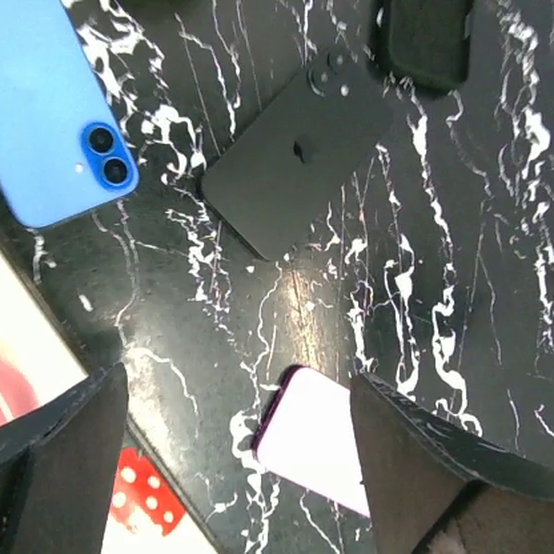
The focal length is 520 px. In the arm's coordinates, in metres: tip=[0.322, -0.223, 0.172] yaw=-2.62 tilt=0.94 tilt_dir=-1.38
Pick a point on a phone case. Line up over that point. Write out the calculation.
Phone case: pixel (280, 175)
Going straight down, the gripper lands at: (128, 346)
Error right in the picture: about 0.096 m
Error up in the picture: about 0.110 m
Picture right, in the arm's axes = (cos(yaw), sin(yaw)) = (cos(-2.62), sin(-2.62)) = (-0.867, -0.498)
Picture up, in the arm's axes = (-sin(yaw), cos(yaw)) = (0.498, -0.867)
Move = error right * picture right + error up * picture up = 0.096 * (-0.867, -0.498) + 0.110 * (0.498, -0.867) = (-0.028, -0.143) m
Target = tip + move = (0.322, -0.223) + (-0.028, -0.143) = (0.294, -0.366) m
Distance to move = sqrt((-0.028)^2 + (-0.143)^2) = 0.146 m
Already lined up (within 0.02 m)? 0.146 >= 0.02, so no
